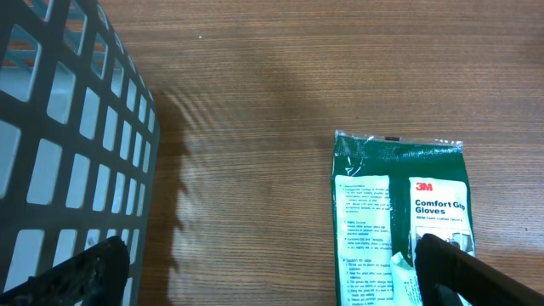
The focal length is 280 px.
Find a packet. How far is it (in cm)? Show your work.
Location: (399, 178)
Opposite edges: (333, 219), (470, 214)
Size in the image = sqrt((470 - 333)^2 + (219 - 214)^2) = 137 px
Real size ≈ 13.2 cm
Depth = focal length * real size / size in the image = 280 * 13.2 / 137 = 27.0 cm
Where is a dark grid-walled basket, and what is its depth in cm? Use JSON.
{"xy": [80, 124], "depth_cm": 14.3}
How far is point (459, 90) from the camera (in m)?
0.310
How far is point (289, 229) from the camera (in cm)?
27.0
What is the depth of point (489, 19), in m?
0.337
